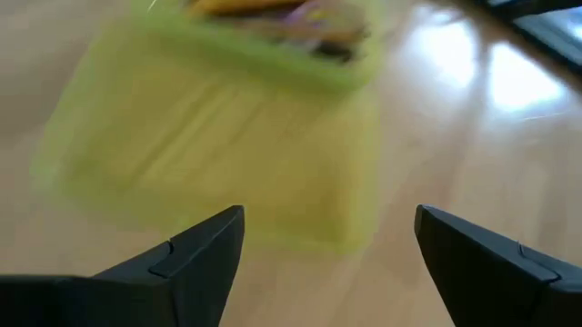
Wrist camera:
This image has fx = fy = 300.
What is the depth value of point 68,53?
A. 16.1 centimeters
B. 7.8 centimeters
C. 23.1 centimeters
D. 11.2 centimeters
C
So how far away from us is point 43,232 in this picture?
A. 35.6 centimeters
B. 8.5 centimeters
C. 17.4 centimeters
C
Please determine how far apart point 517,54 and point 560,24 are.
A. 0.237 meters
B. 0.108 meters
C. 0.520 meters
B
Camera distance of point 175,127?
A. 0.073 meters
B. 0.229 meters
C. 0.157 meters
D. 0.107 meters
B
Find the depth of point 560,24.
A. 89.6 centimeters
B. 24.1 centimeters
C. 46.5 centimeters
C
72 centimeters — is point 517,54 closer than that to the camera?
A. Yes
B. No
A
